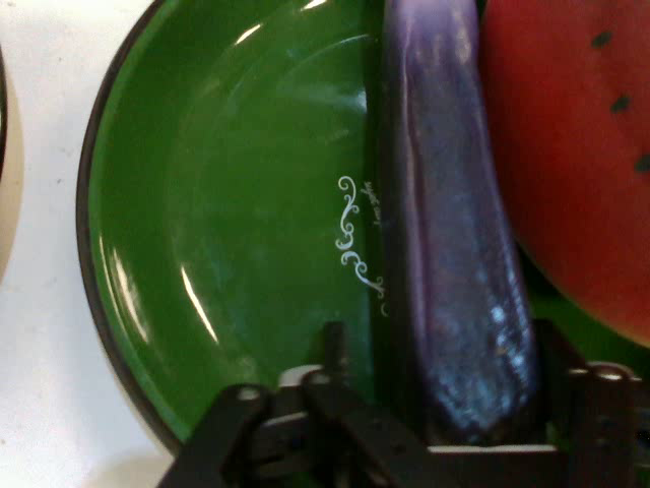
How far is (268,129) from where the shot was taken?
0.217m

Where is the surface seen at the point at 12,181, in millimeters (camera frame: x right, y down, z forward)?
(-108, -21, 215)

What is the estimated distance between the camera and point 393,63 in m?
0.180

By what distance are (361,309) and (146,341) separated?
71 millimetres

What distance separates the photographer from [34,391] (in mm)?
199

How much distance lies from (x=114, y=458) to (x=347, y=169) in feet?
0.406

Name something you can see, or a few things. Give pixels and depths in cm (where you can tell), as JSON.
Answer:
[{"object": "eggplant", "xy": [456, 254]}, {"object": "slice", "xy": [578, 154]}, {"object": "green plate", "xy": [235, 203], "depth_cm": 21.0}]

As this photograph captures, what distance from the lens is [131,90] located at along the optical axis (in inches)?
7.68

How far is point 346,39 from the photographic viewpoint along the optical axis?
22.9cm

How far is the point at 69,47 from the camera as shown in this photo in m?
0.229

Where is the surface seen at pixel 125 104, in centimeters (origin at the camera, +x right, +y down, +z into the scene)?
(-6.3, -4.4, 19.4)

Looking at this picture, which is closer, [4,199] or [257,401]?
[257,401]

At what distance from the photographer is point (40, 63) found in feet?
0.743

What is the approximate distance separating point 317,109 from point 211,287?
75 mm

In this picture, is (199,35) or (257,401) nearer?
(257,401)

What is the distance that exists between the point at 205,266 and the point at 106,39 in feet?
0.322

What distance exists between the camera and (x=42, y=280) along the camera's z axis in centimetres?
20.8
